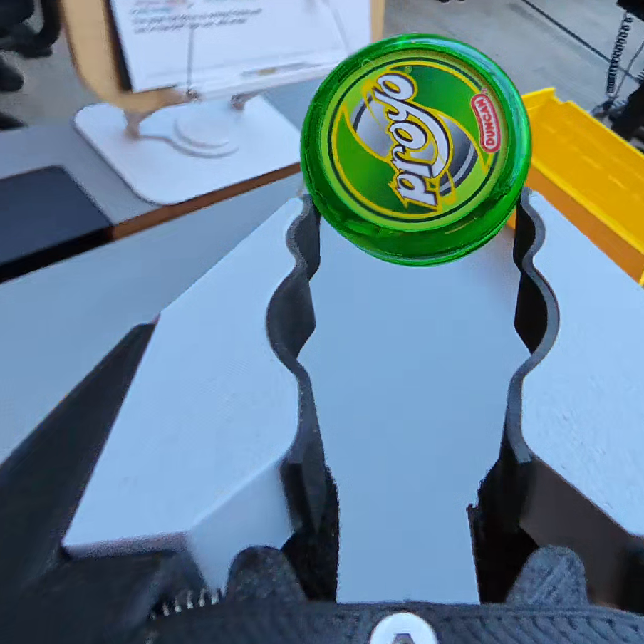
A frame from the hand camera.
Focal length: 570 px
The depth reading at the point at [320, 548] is 0.429 metres.
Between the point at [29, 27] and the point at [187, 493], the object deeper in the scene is the point at [29, 27].
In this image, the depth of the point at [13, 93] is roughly 1.760 metres.
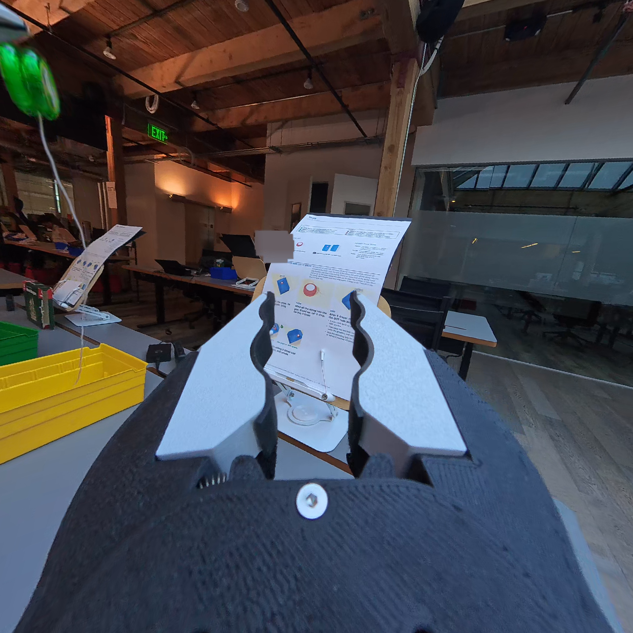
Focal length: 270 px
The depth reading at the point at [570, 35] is 2.605 metres.
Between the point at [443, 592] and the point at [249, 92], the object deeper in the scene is the point at [249, 92].
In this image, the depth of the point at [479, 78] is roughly 3.159 metres.
